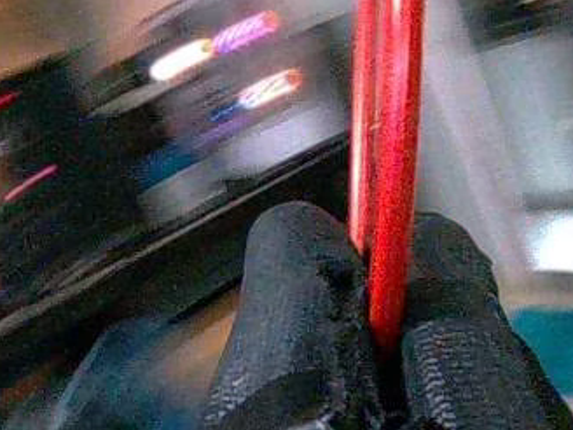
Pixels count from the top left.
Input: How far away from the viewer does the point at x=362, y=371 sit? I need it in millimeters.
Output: 62
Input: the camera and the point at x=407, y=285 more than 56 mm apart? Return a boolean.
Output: true
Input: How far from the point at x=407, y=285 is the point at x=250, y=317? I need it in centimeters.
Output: 1.7
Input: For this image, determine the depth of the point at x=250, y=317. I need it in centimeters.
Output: 6.8
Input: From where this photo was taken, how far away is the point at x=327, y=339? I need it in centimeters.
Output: 6.3
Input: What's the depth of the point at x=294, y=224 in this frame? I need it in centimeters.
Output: 8.1
